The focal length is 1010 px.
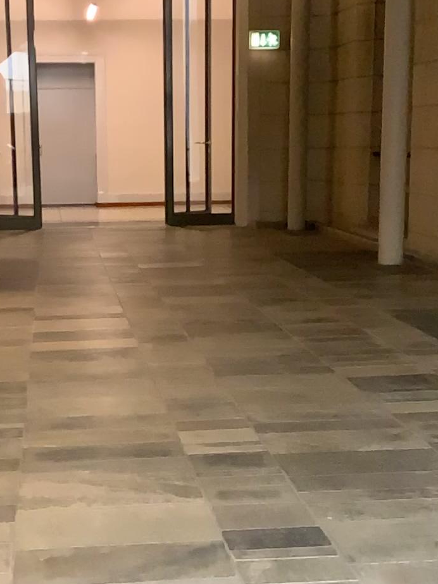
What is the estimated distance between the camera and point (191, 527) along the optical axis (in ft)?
9.79

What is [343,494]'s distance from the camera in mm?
3265

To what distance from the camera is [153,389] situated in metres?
4.51

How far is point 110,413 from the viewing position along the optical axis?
4.16 metres

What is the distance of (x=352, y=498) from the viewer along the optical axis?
3221 mm
